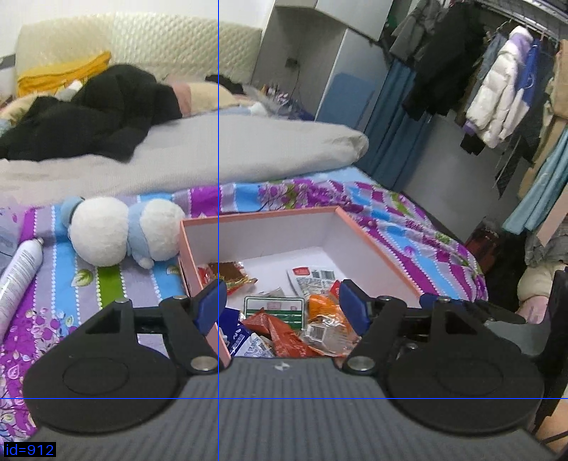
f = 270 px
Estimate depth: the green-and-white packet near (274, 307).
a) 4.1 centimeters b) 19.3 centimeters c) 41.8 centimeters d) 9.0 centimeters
c)

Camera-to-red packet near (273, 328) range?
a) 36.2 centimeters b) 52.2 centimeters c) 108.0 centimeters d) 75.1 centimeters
a)

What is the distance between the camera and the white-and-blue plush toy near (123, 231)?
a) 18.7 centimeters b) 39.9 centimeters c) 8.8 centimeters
b)

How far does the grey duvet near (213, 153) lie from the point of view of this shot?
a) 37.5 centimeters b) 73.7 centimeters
b)

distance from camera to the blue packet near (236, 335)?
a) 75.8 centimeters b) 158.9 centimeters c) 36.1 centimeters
c)

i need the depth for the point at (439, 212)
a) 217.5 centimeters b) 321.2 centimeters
a)

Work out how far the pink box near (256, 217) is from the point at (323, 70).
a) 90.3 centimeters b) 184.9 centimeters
b)

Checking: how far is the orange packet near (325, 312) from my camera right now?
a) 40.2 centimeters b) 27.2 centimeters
a)

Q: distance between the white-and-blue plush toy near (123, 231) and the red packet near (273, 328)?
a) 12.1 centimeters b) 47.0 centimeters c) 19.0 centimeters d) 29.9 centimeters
d)

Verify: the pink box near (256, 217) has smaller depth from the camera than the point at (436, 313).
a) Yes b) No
b)

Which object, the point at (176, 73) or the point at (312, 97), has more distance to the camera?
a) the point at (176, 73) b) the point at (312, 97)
b)

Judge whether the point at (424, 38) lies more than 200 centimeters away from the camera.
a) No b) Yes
a)

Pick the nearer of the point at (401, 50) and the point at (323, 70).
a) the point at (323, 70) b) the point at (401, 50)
b)

